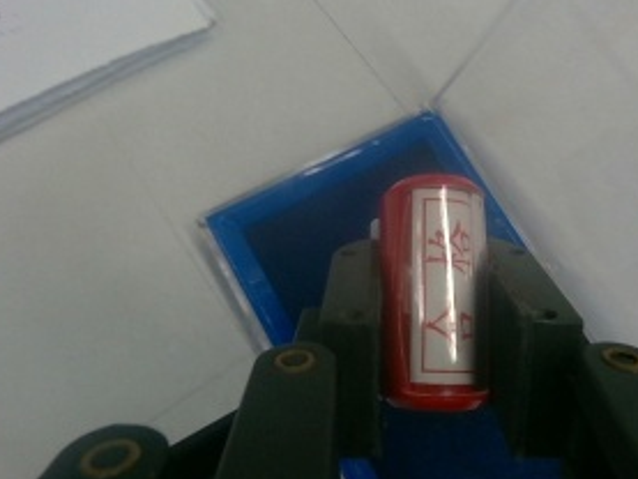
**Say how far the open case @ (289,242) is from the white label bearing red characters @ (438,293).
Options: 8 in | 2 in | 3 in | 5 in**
3 in

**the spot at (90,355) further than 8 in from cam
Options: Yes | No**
No

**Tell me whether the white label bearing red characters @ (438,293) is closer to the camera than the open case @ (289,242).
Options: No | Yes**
Yes

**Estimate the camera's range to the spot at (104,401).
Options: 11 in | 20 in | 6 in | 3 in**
6 in

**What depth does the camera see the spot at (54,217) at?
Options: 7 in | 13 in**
7 in

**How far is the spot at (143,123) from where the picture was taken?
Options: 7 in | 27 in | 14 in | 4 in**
7 in

